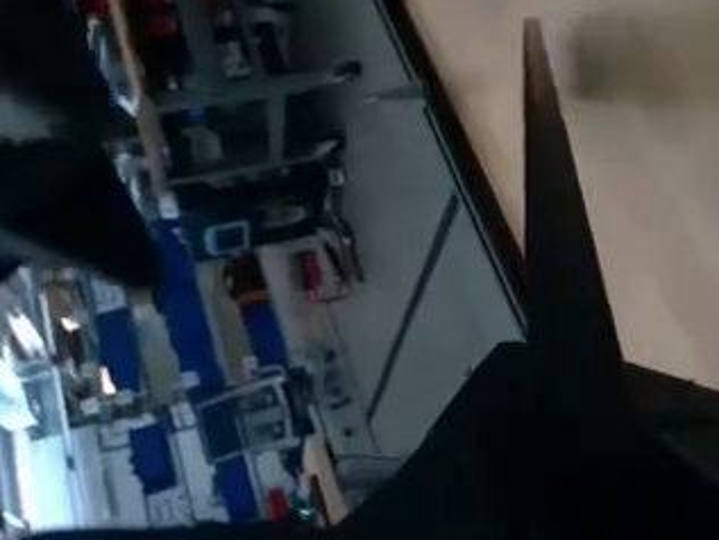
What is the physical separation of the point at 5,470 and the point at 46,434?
28.1 cm

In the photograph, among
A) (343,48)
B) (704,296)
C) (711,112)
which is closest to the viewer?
(711,112)

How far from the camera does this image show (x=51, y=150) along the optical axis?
0.249 m

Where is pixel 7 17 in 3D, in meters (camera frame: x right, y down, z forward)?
(-0.074, -0.054, 0.168)

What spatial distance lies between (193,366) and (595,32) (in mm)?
4293

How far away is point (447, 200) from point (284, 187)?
149.5 cm

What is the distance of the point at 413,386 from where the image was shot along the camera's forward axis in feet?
12.449

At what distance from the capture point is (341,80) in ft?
11.298

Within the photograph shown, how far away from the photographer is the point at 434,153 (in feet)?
9.119

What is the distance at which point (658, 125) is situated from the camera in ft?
1.126

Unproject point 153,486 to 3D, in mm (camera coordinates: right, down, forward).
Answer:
(-1176, 1262, 4556)

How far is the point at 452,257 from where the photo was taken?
9.507 feet

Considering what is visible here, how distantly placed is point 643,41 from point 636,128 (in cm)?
4.4

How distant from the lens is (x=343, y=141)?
3.930 metres

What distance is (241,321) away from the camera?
179.02 inches

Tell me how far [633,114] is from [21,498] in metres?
4.993

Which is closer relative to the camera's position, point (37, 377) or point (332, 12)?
point (332, 12)

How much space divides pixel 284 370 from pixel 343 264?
2.684 ft

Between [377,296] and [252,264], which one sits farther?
[252,264]

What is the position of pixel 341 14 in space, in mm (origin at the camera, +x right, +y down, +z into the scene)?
(-74, -1154, 3337)

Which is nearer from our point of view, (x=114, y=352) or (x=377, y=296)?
(x=377, y=296)

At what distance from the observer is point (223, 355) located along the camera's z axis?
4500 mm

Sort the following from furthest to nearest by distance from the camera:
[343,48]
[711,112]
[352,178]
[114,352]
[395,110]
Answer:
[114,352]
[352,178]
[343,48]
[395,110]
[711,112]
